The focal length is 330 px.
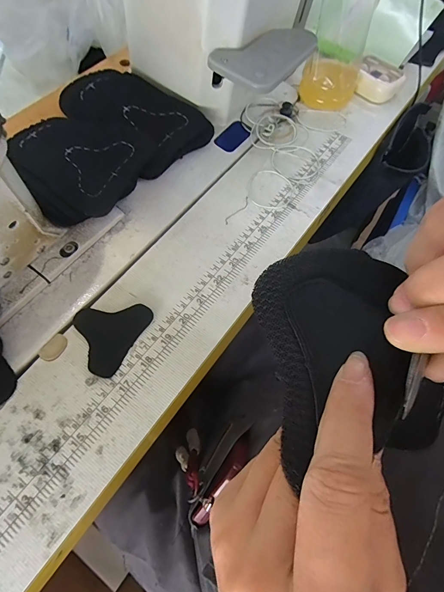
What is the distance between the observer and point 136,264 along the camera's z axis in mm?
329

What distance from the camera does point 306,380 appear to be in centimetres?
13.0

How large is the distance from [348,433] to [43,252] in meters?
0.301

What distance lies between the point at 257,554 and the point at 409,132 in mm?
603

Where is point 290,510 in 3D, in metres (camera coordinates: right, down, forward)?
(0.022, 0.068, 0.105)

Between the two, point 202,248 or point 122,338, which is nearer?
point 122,338

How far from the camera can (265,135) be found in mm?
413

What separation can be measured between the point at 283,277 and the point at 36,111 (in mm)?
385

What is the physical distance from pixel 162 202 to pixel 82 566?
2.774ft

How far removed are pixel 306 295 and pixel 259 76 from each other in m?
0.262

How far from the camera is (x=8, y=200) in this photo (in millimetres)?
241

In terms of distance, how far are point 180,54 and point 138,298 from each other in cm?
25.9

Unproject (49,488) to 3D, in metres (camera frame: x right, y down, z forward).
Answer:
(-0.126, 0.140, 0.241)

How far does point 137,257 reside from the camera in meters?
0.334

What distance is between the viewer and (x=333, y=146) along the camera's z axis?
412 millimetres

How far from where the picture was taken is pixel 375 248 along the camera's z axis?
0.556m

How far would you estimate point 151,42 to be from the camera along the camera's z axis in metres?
0.356

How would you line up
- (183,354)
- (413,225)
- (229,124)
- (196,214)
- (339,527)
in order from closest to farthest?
(339,527) → (183,354) → (196,214) → (229,124) → (413,225)

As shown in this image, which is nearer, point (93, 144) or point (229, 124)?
point (93, 144)

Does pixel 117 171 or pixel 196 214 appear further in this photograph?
pixel 196 214

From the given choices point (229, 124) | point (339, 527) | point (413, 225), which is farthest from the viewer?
point (413, 225)

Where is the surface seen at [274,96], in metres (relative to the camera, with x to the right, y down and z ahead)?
(0.070, -0.269, 0.448)

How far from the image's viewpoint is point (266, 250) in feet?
1.114
